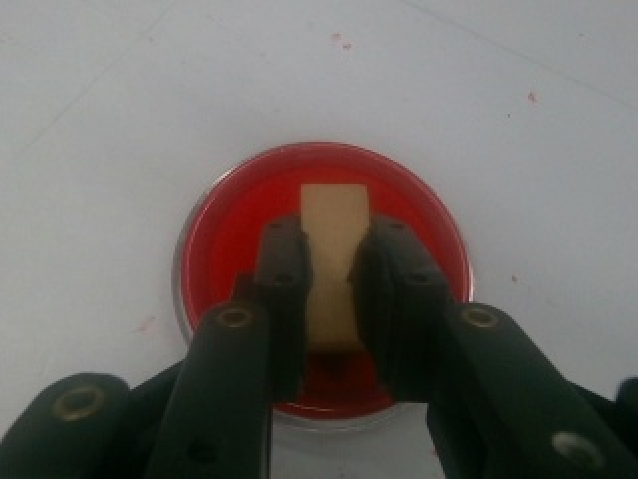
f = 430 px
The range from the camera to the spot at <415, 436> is 0.115 meters.
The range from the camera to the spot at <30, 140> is 0.136 meters.
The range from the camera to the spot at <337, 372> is 0.090 meters.
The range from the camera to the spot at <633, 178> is 0.153 meters.
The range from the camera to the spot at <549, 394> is 0.056 meters.
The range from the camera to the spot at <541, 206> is 0.145 meters.
